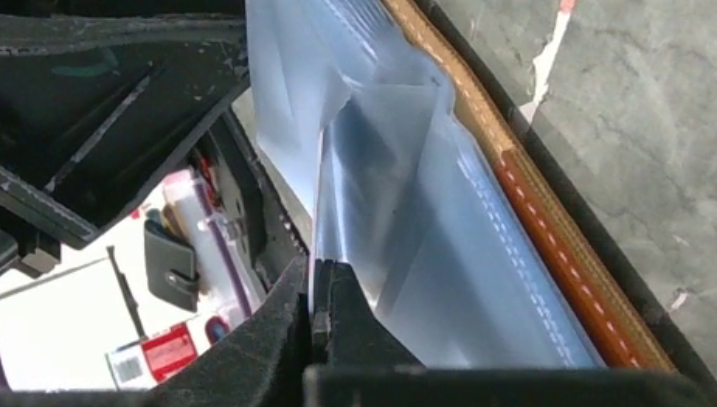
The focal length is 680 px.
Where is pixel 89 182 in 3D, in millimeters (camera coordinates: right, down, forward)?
(-81, -6, 200)

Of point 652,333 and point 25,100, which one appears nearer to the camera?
point 652,333

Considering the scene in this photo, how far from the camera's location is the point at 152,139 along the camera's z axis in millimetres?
203

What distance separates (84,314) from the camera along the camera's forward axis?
9.201 ft

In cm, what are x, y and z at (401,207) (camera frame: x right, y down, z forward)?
(0.8, 0.1, 13.4)

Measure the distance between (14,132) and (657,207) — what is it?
0.539 feet

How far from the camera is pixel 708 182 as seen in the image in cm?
8.3

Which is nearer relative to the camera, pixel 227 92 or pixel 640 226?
pixel 640 226

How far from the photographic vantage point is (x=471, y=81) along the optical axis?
4.62 inches

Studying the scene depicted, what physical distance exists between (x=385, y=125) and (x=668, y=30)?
0.058 metres

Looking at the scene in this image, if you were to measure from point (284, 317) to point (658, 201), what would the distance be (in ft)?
0.190

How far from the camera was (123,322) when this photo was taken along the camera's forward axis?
279.5cm

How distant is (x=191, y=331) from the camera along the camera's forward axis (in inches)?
29.45

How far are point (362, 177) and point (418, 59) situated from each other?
0.096 feet

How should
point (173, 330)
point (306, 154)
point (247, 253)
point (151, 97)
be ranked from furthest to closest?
point (173, 330), point (247, 253), point (151, 97), point (306, 154)

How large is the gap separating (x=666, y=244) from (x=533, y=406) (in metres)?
0.068

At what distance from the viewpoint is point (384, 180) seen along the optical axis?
0.444 ft

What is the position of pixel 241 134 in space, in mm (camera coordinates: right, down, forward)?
(-58, -34, 333)

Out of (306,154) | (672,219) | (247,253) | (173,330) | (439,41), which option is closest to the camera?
(672,219)

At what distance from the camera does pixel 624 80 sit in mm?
90

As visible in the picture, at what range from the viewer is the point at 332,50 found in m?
0.134

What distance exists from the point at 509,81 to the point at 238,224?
0.846 ft

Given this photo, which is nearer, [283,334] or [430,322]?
[283,334]
